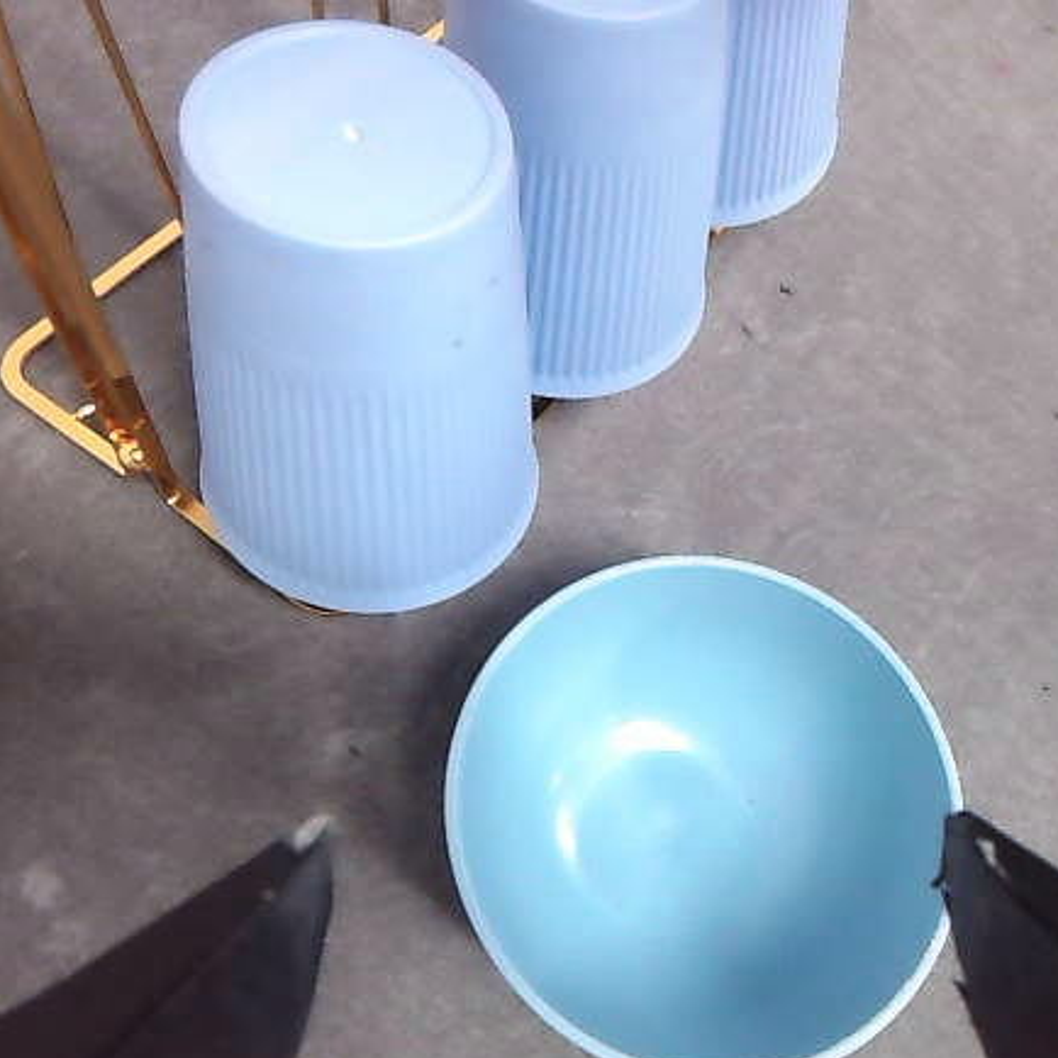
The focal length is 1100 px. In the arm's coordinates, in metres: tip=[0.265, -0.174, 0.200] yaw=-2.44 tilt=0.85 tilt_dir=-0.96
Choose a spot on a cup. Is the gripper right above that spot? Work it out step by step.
Cup: pixel (354, 249)
Where the gripper would land: (582, 1013)
Gap right in the image: about -0.047 m
Gap up in the image: about 0.106 m
Image right, in the arm's axes = (cos(yaw), sin(yaw)) = (cos(-2.44), sin(-2.44)) = (-0.764, -0.645)
Image up, in the arm's axes = (-sin(yaw), cos(yaw)) = (0.645, -0.764)
Move = gap right * image right + gap up * image up = -0.047 * (-0.764, -0.645) + 0.106 * (0.645, -0.764) = (0.104, -0.051) m
Goal = tip + move = (0.265, -0.174) + (0.104, -0.051) = (0.369, -0.225) m
Distance to move = sqrt(0.104^2 + (-0.051)^2) = 0.116 m
Lined up (within 0.02 m)? 0.116 >= 0.02, so no
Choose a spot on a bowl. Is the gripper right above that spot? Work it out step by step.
Bowl: pixel (700, 798)
Where the gripper would land: (582, 1013)
Gap right in the image: about 0.034 m
Gap up in the image: about 0.060 m
Image right, in the arm's axes = (cos(yaw), sin(yaw)) = (cos(-2.44), sin(-2.44)) = (-0.764, -0.645)
Image up, in the arm's axes = (-sin(yaw), cos(yaw)) = (0.645, -0.764)
Move = gap right * image right + gap up * image up = 0.034 * (-0.764, -0.645) + 0.060 * (0.645, -0.764) = (0.013, -0.068) m
Goal = tip + move = (0.265, -0.174) + (0.013, -0.068) = (0.278, -0.242) m
Distance to move = sqrt(0.013^2 + (-0.068)^2) = 0.069 m
Lined up (within 0.02 m)? 0.069 >= 0.02, so no
